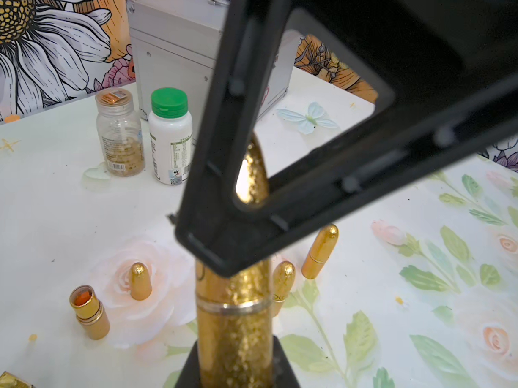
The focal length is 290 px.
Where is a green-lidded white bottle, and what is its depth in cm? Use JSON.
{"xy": [170, 136], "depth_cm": 32.7}
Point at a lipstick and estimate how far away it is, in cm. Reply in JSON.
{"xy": [234, 343], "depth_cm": 6.6}
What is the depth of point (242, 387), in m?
0.067
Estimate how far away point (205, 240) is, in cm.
5.7
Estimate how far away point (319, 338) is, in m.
0.270
